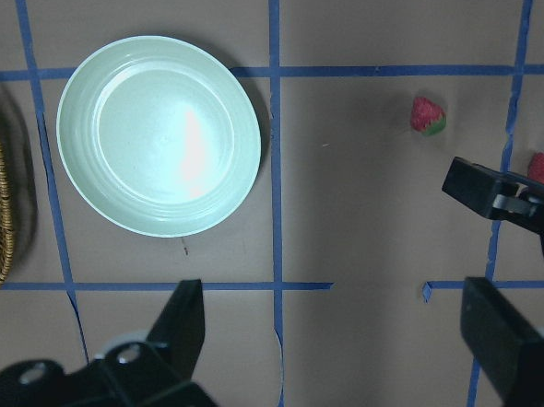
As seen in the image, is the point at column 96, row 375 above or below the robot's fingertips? below
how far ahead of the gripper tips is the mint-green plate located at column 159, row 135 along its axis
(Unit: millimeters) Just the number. 284
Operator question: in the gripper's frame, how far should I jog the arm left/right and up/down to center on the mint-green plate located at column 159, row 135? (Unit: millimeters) left 161; up 30
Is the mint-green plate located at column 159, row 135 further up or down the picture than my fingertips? up
